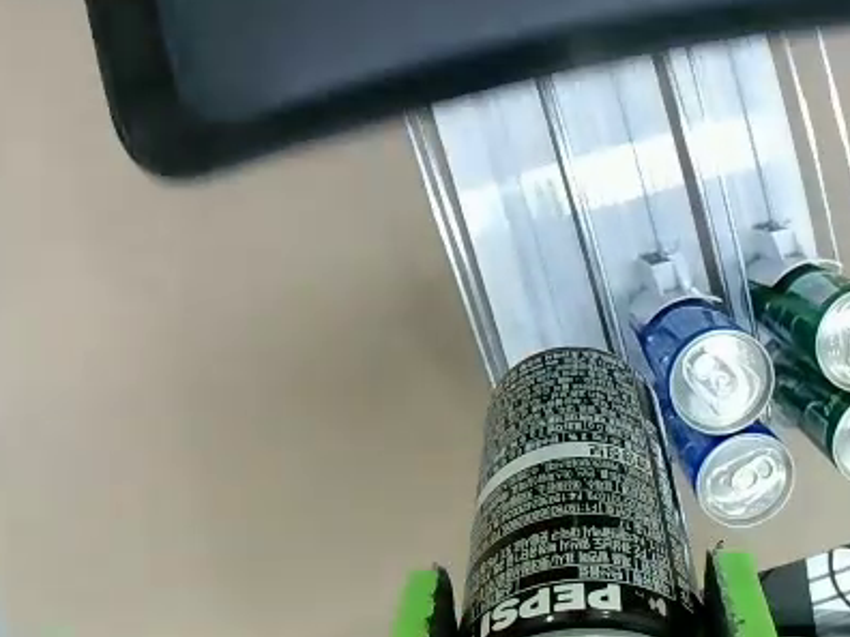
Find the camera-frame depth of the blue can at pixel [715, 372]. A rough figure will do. 36 centimeters.
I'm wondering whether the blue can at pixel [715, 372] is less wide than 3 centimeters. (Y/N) N.
